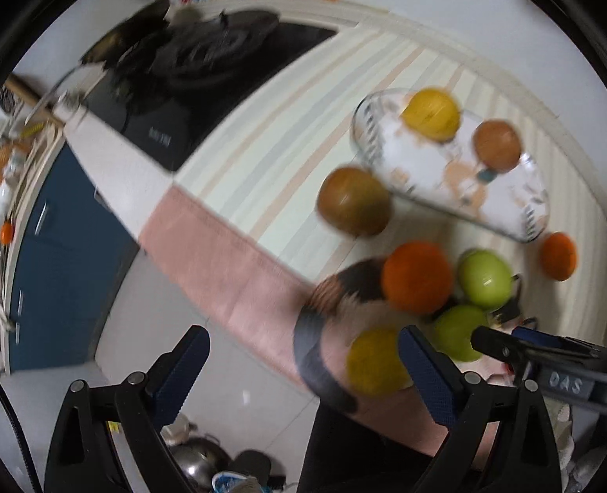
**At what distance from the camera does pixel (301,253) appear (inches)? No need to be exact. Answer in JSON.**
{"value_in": 9}

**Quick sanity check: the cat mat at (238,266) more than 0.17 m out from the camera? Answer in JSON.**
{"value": true}

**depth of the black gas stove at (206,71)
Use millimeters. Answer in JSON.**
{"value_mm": 304}

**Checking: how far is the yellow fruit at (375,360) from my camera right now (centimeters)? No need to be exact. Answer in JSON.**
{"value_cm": 16}

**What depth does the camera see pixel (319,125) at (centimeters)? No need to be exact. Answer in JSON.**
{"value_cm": 27}

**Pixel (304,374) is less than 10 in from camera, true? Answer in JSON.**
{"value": true}

